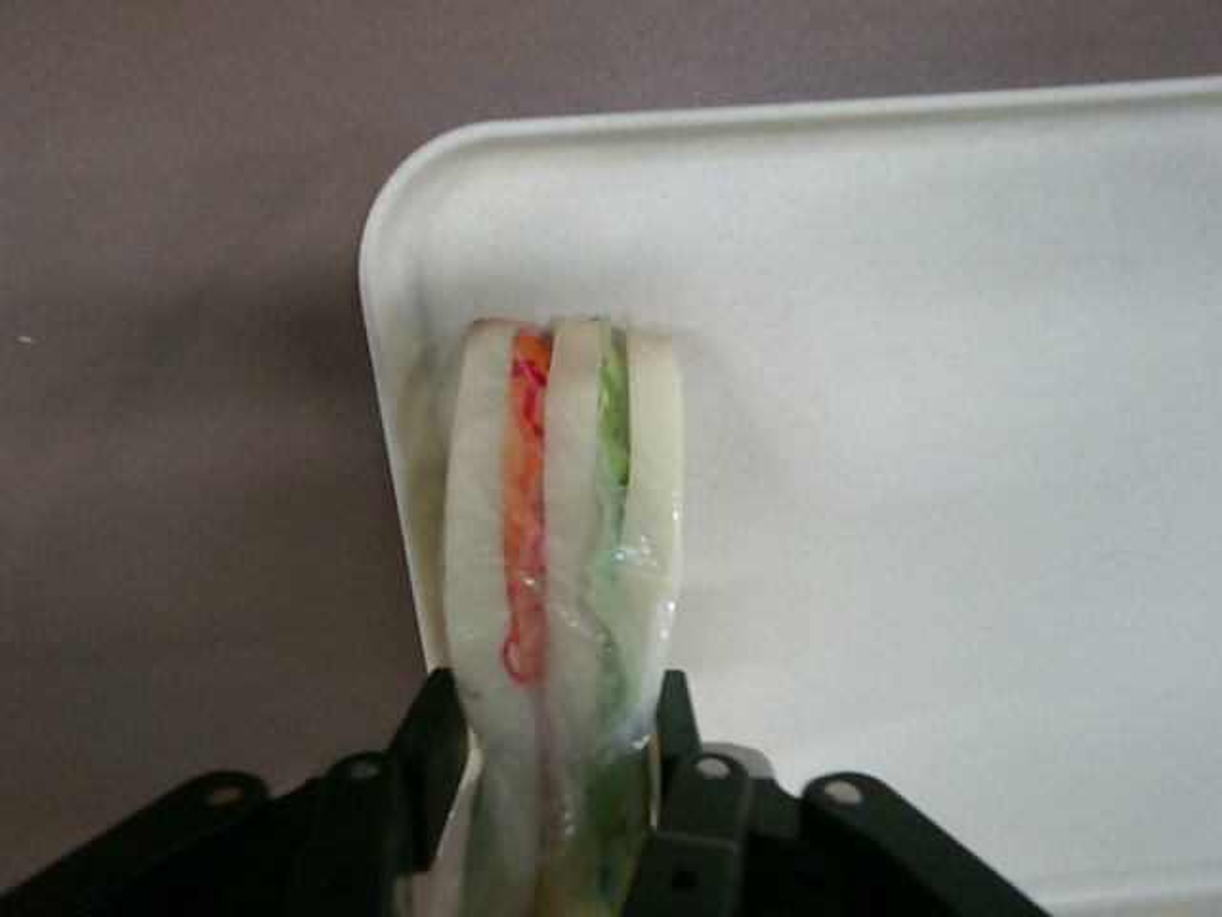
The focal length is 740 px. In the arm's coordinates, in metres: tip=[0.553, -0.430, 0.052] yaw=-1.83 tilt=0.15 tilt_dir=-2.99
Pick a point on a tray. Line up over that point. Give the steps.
Tray: pixel (940, 310)
Spot straight below the gripper: (561, 705)
Error right in the picture: about 0.103 m
Error up in the picture: about 0.080 m
Picture right, in the arm's axes = (cos(yaw), sin(yaw)) = (cos(-1.83), sin(-1.83)) = (-0.256, -0.967)
Picture up, in the arm's axes = (-sin(yaw), cos(yaw)) = (0.967, -0.256)
Move = error right * picture right + error up * picture up = 0.103 * (-0.256, -0.967) + 0.080 * (0.967, -0.256) = (0.051, -0.120) m
Goal = tip + move = (0.553, -0.430) + (0.051, -0.120) = (0.604, -0.550) m
Length of the move = sqrt(0.051^2 + (-0.120)^2) = 0.130 m
Lined up to begin with (within 0.02 m)? 0.130 >= 0.02, so no
